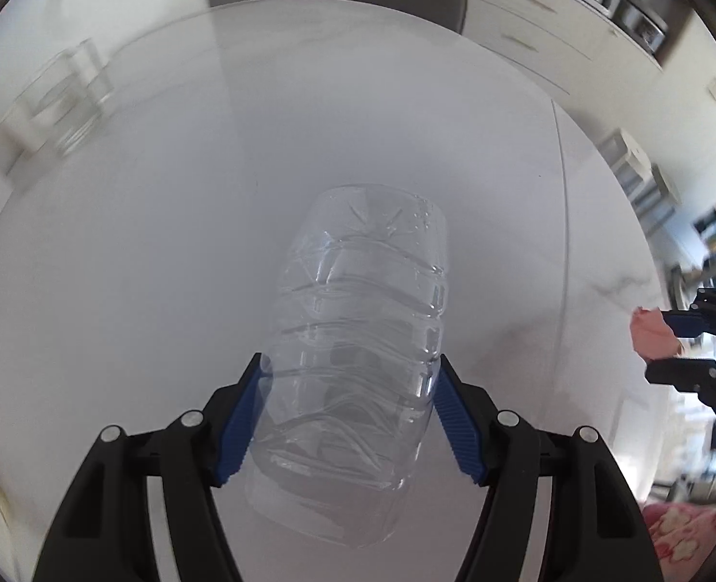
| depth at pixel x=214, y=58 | 0.265 metres |
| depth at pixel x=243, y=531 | 0.125 metres |
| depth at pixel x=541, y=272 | 0.200 metres |
